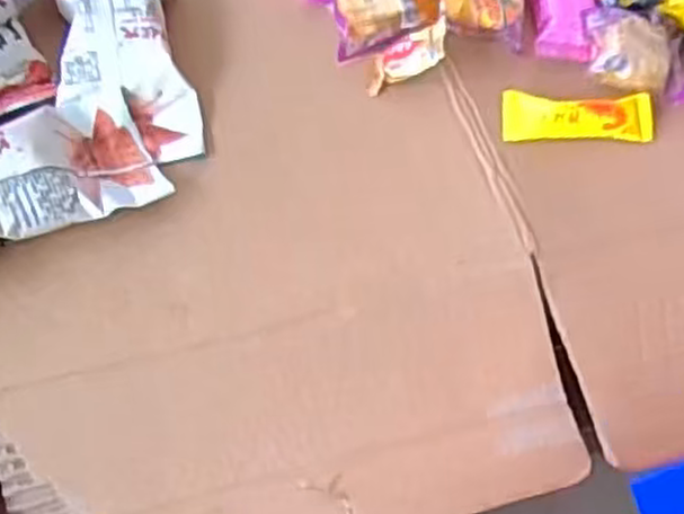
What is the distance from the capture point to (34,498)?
0.38 meters

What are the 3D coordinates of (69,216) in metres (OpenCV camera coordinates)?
(-0.136, -0.020, 0.411)

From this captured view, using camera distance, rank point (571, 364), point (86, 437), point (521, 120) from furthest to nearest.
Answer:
point (521, 120)
point (571, 364)
point (86, 437)

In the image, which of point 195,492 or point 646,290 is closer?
point 195,492

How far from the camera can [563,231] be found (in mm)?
449

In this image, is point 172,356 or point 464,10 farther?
point 464,10

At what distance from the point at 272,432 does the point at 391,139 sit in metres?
0.17

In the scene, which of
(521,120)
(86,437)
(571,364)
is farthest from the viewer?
(521,120)

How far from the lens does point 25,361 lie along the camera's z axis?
390 millimetres

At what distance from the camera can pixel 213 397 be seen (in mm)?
398

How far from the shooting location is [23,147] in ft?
1.35

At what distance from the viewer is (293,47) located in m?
0.50

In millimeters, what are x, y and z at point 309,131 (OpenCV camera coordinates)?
(-19, -69, 471)

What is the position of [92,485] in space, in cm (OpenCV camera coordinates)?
(-11.7, 10.7, 38.1)

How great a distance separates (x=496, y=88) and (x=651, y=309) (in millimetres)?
148

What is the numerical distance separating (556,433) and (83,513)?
0.23 meters

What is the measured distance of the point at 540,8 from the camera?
20.15 inches

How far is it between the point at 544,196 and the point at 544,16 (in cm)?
12.0

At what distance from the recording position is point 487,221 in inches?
17.36

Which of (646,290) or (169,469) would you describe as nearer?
(169,469)

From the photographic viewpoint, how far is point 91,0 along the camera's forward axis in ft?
1.51

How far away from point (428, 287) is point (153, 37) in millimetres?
203

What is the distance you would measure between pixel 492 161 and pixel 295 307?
137 millimetres
